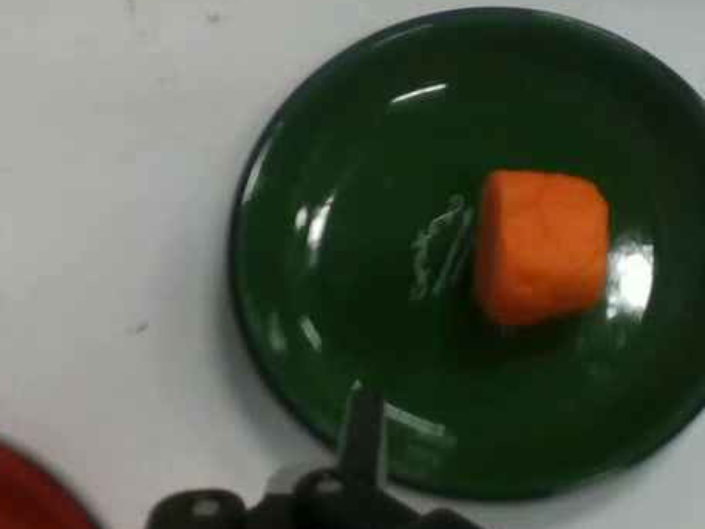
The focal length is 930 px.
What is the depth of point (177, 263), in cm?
42.1
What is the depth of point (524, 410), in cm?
38.7
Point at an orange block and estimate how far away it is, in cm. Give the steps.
Location: (543, 245)
Edge pixels: (541, 172), (541, 322)
Span in pixels = 322 − 172 = 150 px
Actual span ≈ 6.1 cm
Depth = focal length × actual span / span in pixels = 930 × 6.1 / 150 = 37.8 cm
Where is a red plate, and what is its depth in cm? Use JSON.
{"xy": [6, 528], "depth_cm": 36.8}
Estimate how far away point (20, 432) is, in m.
0.394
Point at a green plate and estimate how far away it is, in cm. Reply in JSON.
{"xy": [340, 251], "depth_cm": 41.6}
